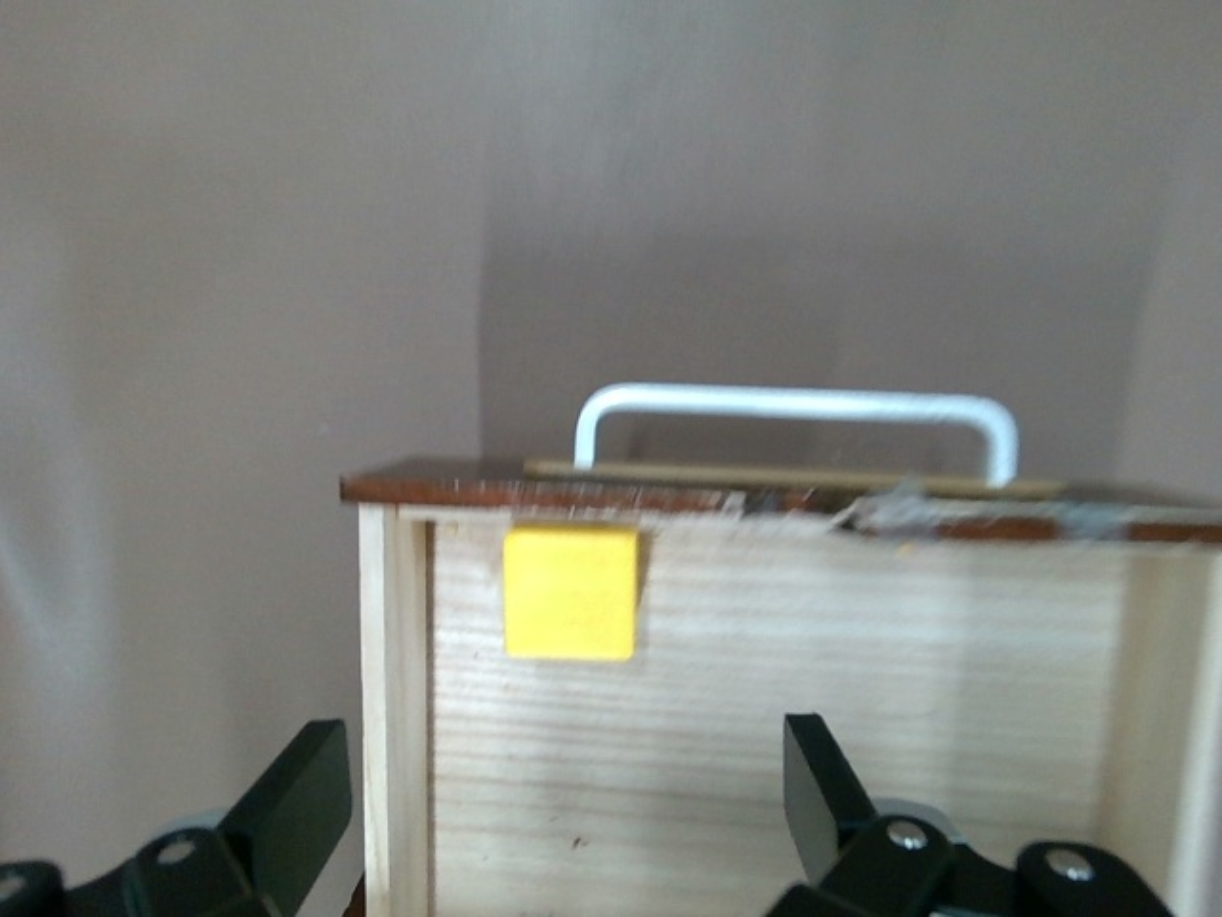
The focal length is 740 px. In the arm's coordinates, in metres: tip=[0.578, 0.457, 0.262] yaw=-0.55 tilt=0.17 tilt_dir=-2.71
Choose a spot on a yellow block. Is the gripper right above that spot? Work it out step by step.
Yellow block: at (569, 574)
Where the gripper would land: (612, 545)
Gap right in the picture ≈ -0.015 m
Gap up in the picture ≈ -0.012 m
Picture right, in the arm's axes = (cos(yaw), sin(yaw)) = (cos(-0.55), sin(-0.55)) = (0.853, -0.523)
Picture up, in the arm's axes = (-sin(yaw), cos(yaw)) = (0.523, 0.853)
Move = gap right × picture right + gap up × picture up = -0.015 × (0.853, -0.523) + (-0.012) × (0.523, 0.853) = (-0.019, -0.002) m
New position = tip + move = (0.578, 0.457) + (-0.019, -0.002) = (0.559, 0.455) m
Distance to move = √((-0.019)² + (-0.002)²) = 0.019 m
Lined up (within 0.02 m)? 0.019 < 0.02, so yes
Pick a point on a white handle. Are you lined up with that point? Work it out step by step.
White handle: at (986, 415)
Where the gripper would land: (612, 545)
Gap right in the picture ≈ 0.140 m
Gap up in the picture ≈ 0.045 m
Picture right, in the arm's axes = (cos(yaw), sin(yaw)) = (cos(-0.55), sin(-0.55)) = (0.853, -0.523)
Picture up, in the arm's axes = (-sin(yaw), cos(yaw)) = (0.523, 0.853)
Move = gap right × picture right + gap up × picture up = 0.140 × (0.853, -0.523) + 0.045 × (0.523, 0.853) = (0.143, -0.035) m
New position = tip + move = (0.578, 0.457) + (0.143, -0.035) = (0.721, 0.422) m
Distance to move = √(0.143² + (-0.035)²) = 0.147 m
Lined up (within 0.02 m)? 0.147 ≥ 0.02, so no
